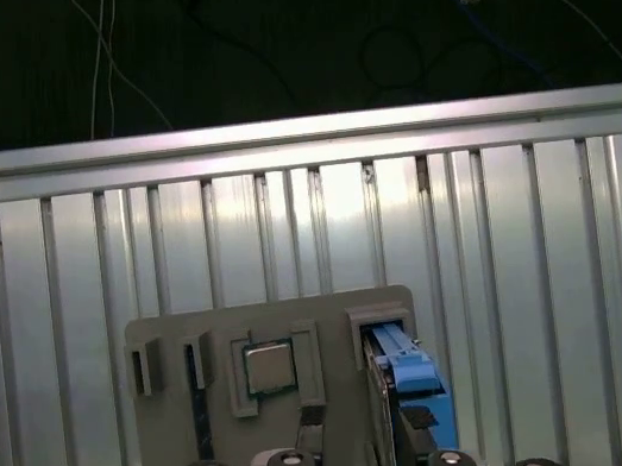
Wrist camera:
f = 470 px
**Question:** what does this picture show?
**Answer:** a gripper's view of a grey slotted fixture on a ribbed metal surface, with a chip and a blue part in it.

**Question:** Distance, the small square silver chip at (269, 370) to pixel (131, 301)? A rough figure will do.
**Answer:** ~116 millimeters.

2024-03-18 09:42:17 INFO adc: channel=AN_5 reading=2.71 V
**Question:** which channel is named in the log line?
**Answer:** AN_5

**Question:** Distance of the small square silver chip at (269, 370) from the lens? A rough figure will do.
**Answer:** ~325 millimeters.

**Question:** Report the depth value at pixel (451, 359). A rough figure will do.
**Answer:** ~340 millimeters.

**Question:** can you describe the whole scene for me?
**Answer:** a grey holder with several slots sits on a ribbed silver metal surface, holding a square chip and a blue item in a slot on the right. dark gripper parts poke in from the bottom edge. beyond the metal surface it's very dark, with a few thin cables visible.

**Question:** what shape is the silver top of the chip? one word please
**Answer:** square

